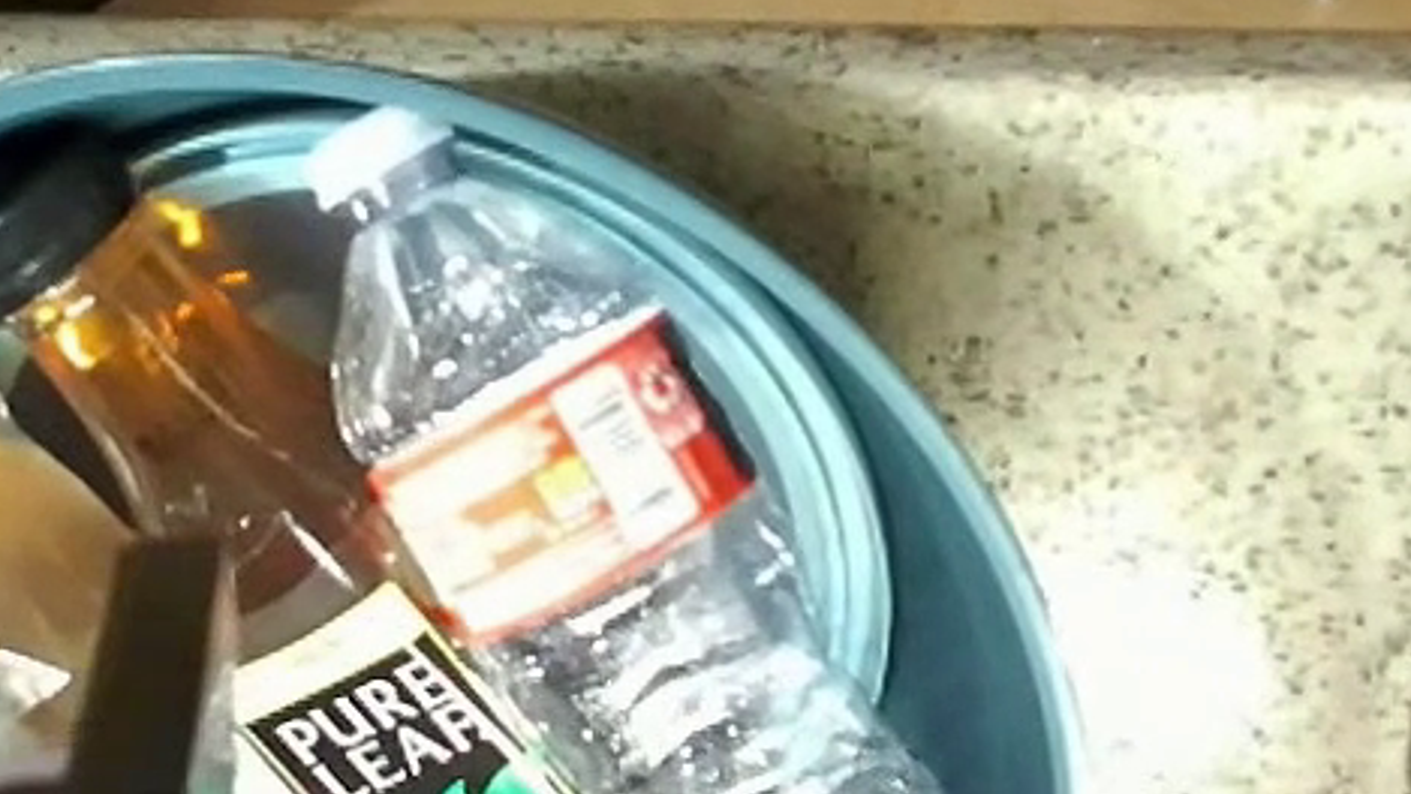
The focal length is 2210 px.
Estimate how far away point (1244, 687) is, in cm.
50.9
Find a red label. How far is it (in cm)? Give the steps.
Location: (546, 494)
Edge pixels: (418, 562), (702, 404)
Size in the image = sqrt((702 - 418)**2 + (562 - 404)**2) = 325 px
Physical size ~ 5.8 cm
Distance = focal length * physical size / size in the image = 2210 * 5.8 / 325 = 39.4 cm
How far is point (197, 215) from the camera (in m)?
0.438
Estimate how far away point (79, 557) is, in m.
0.452
